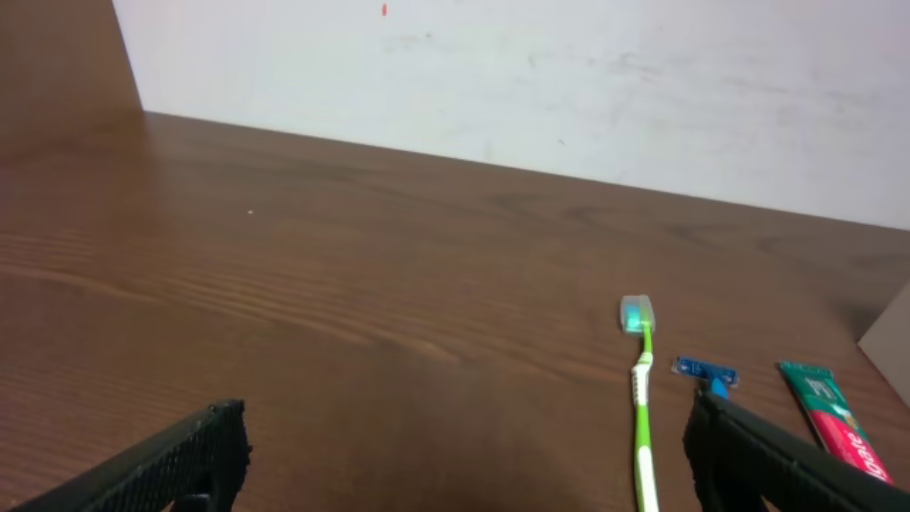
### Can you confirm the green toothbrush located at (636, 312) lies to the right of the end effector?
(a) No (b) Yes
(b) Yes

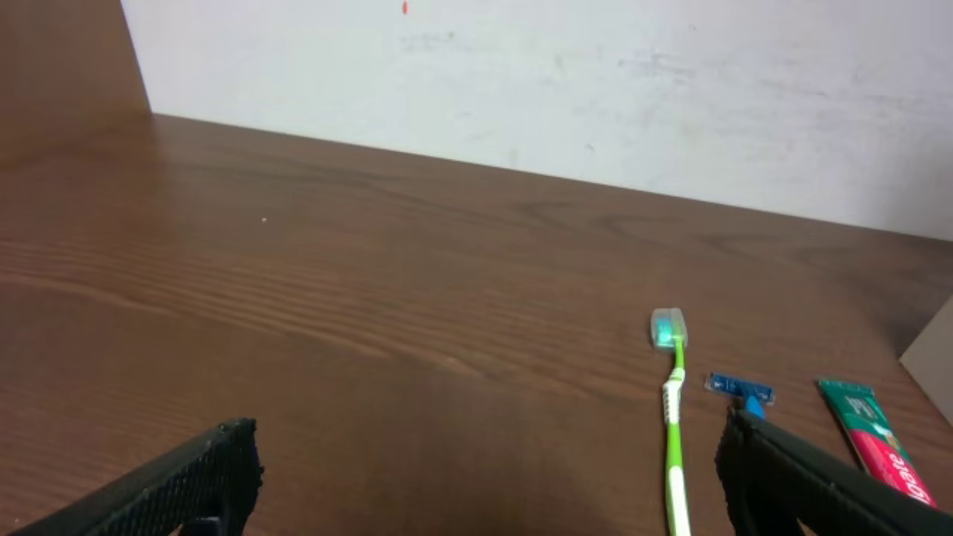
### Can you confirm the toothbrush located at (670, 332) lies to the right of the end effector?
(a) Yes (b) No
(a) Yes

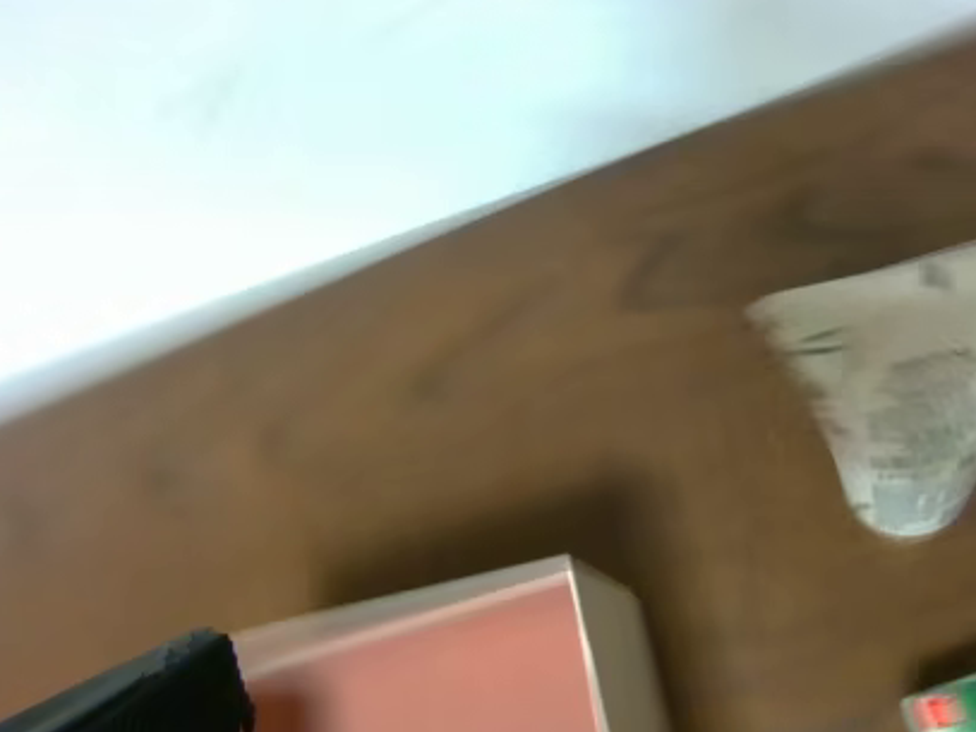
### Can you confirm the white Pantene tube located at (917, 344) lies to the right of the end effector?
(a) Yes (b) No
(a) Yes

